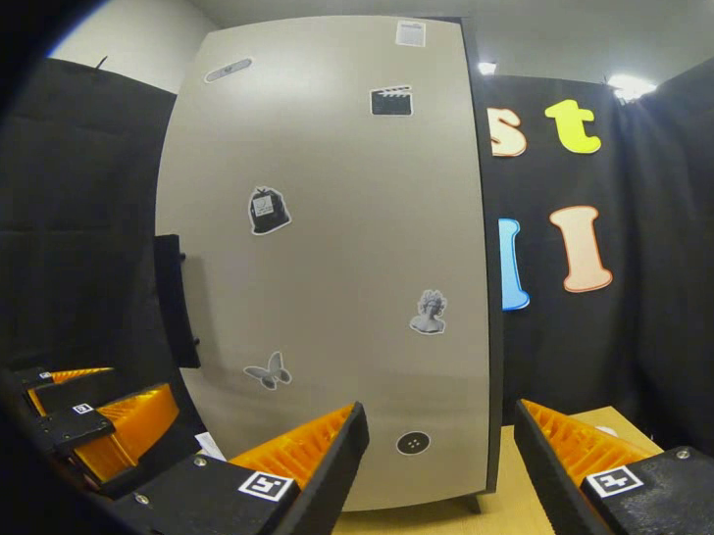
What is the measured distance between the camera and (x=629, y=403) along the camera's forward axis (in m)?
0.668

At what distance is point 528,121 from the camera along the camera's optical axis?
973 millimetres

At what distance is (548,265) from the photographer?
0.857 m

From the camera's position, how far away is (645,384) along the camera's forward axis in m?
0.623

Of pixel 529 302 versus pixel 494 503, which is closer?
pixel 494 503

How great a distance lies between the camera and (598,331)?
760 mm

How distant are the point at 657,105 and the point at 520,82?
61.9 cm

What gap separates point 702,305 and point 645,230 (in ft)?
1.226

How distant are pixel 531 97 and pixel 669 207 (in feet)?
2.513

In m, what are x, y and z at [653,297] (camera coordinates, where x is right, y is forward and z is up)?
(0.922, 0.664, -0.115)

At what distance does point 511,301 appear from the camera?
0.870 meters

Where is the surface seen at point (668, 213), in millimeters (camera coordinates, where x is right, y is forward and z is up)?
(979, 627, 210)

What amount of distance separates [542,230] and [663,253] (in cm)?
44.0

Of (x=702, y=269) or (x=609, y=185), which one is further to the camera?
(x=609, y=185)

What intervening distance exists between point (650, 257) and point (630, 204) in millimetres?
248

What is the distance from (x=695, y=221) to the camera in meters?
0.512

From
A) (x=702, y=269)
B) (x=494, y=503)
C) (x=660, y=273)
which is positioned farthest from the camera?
(x=660, y=273)

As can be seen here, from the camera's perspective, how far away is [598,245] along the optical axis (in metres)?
0.810

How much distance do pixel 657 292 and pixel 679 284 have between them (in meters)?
0.090

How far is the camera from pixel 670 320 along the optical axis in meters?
0.584

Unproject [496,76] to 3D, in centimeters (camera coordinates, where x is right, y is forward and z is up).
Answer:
(55.4, 106.1, 97.9)

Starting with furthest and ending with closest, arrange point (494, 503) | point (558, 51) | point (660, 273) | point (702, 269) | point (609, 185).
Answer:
point (558, 51)
point (609, 185)
point (660, 273)
point (702, 269)
point (494, 503)

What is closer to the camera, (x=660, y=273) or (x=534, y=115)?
(x=660, y=273)
